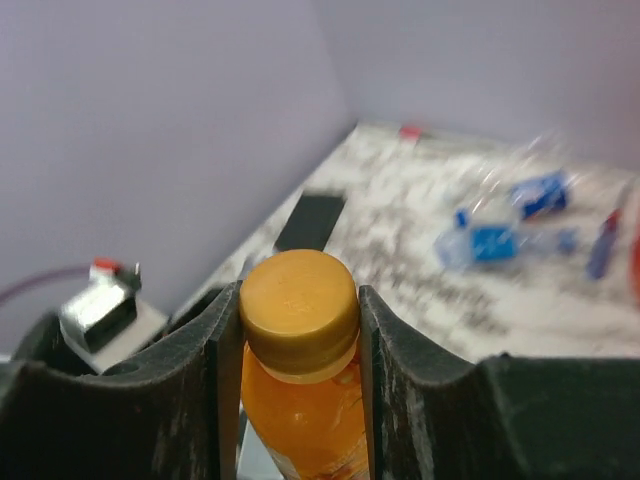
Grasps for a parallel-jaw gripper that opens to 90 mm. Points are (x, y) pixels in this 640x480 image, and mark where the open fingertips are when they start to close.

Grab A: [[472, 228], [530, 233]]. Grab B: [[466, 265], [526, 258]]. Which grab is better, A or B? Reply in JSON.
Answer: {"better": "B", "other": "slips"}

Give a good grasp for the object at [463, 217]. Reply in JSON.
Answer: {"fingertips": [[461, 245], [522, 248]]}

